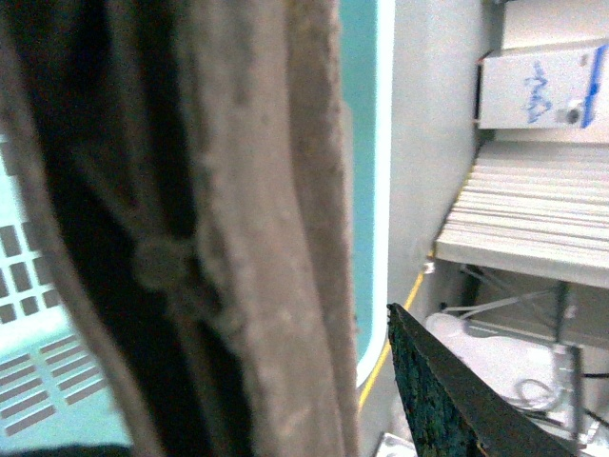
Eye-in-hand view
### What is the distance between the camera and point (434, 372)?
7.3 centimeters

### What is the distance between the camera and point (27, 356)?
25.1 centimeters

### What is the distance between the camera and point (482, 404)?
6.6 centimeters

### What is the distance between the camera and point (461, 440)?
6.3 centimeters

### What is the distance between the camera and point (393, 328)?
9.6 centimeters

### What is the distance between the camera and point (481, 431)?
6.0 centimeters

